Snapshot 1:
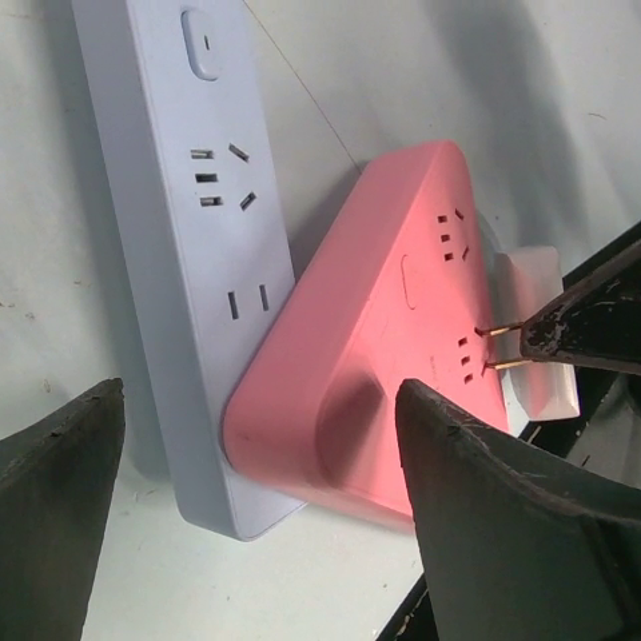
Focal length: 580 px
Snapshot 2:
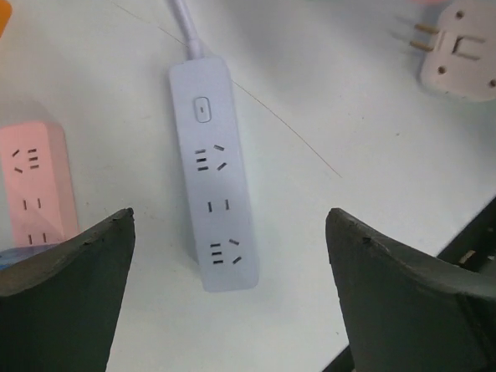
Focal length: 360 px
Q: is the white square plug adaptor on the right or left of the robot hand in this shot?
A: Right.
